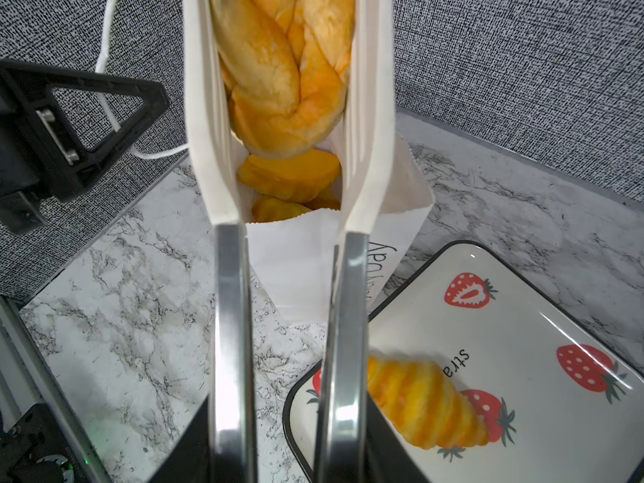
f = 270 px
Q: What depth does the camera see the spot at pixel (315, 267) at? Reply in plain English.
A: The camera sees the spot at pixel (315, 267) at a depth of 204 mm.
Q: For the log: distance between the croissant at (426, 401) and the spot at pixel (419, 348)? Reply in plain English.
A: A straight line from the croissant at (426, 401) to the spot at pixel (419, 348) would be 75 mm long.
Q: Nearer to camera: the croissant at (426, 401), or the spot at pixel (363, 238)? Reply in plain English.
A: Between the croissant at (426, 401) and the spot at pixel (363, 238), the one more in the foreground is the spot at pixel (363, 238).
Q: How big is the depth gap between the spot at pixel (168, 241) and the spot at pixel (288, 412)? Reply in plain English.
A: Measured from the camera, the spot at pixel (168, 241) sits behind the spot at pixel (288, 412) by 121 mm.
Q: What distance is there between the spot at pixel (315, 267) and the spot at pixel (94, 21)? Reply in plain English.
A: Straight-line distance, the spot at pixel (315, 267) to the spot at pixel (94, 21): 491 mm.
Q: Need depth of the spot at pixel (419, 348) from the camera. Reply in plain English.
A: From the lens, the spot at pixel (419, 348) is about 369 mm away.
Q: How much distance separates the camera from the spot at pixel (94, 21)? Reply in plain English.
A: The distance between the camera and the spot at pixel (94, 21) comes out to 360 mm.
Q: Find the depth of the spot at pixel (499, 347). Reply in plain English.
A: The camera depth at the spot at pixel (499, 347) is 370 mm.
